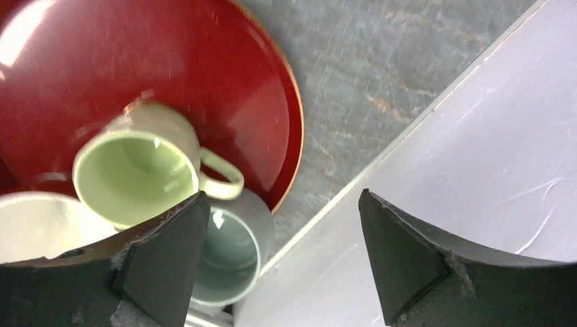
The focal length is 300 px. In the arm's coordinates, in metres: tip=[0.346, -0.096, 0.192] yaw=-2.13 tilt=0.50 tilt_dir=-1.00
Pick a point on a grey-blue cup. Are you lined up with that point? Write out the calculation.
Grey-blue cup: at (237, 248)
Spot straight below the gripper: (246, 109)
Offset right in the picture ≈ -0.024 m
Offset up in the picture ≈ -0.151 m
Picture right, in the arm's axes = (cos(yaw), sin(yaw)) = (cos(-2.13), sin(-2.13)) = (-0.531, -0.848)
Picture up, in the arm's axes = (-sin(yaw), cos(yaw)) = (0.848, -0.531)
Move = offset right × picture right + offset up × picture up = -0.024 × (-0.531, -0.848) + (-0.151) × (0.848, -0.531) = (-0.115, 0.101) m
Target = tip + move = (0.346, -0.096) + (-0.115, 0.101) = (0.231, 0.005) m
Distance to move = √((-0.115)² + 0.101²) = 0.153 m
Lined up (within 0.02 m)? 0.153 ≥ 0.02, so no
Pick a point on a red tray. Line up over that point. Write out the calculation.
Red tray: at (94, 54)
Spot straight below the gripper: (246, 109)
Offset right in the picture ≈ -0.131 m
Offset up in the picture ≈ 0.058 m
Picture right, in the arm's axes = (cos(yaw), sin(yaw)) = (cos(-2.13), sin(-2.13)) = (-0.531, -0.848)
Picture up, in the arm's axes = (-sin(yaw), cos(yaw)) = (0.848, -0.531)
Move = offset right × picture right + offset up × picture up = -0.131 × (-0.531, -0.848) + 0.058 × (0.848, -0.531) = (0.119, 0.080) m
Target = tip + move = (0.346, -0.096) + (0.119, 0.080) = (0.465, -0.016) m
Distance to move = √(0.119² + 0.080²) = 0.143 m
Lined up already (within 0.02 m)? 0.143 ≥ 0.02, so no
